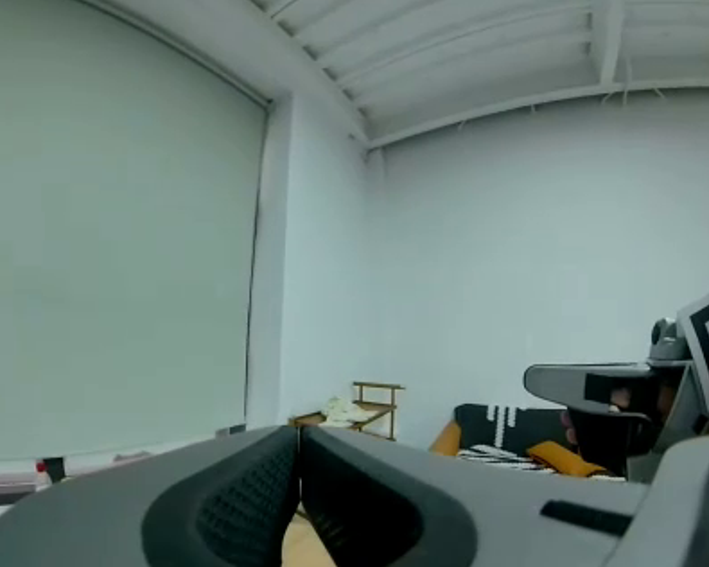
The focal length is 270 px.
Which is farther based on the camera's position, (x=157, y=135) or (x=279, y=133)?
(x=279, y=133)

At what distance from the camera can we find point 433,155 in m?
2.536

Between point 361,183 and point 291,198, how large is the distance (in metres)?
1.156

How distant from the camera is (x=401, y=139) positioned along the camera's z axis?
2.725 m

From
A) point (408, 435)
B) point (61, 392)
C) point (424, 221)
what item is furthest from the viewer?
point (424, 221)

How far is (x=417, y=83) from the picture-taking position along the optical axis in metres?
2.165

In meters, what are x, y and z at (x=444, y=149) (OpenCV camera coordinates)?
(0.887, -1.275, 2.494)

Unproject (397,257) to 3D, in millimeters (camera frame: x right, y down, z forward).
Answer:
(395, -238, 2508)

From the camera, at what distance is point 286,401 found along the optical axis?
134.1 centimetres

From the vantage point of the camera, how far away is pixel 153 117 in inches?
40.41

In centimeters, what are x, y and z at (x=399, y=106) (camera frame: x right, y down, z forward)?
(48.7, -172.7, 245.9)

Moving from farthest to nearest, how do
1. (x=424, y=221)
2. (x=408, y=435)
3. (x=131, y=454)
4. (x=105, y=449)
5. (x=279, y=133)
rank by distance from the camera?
(x=424, y=221), (x=408, y=435), (x=279, y=133), (x=131, y=454), (x=105, y=449)

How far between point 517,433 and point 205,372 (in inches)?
80.35

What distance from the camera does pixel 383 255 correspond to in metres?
2.571

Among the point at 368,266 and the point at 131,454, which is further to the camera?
the point at 368,266

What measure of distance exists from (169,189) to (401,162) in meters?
2.223

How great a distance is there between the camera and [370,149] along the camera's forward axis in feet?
9.135

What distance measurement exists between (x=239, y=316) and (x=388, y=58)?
2.273 metres

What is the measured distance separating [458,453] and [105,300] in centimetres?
226.6

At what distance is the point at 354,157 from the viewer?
2.473 m

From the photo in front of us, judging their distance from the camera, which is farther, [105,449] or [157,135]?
[157,135]

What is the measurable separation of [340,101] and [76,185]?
2.064 metres

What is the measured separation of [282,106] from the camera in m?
1.728
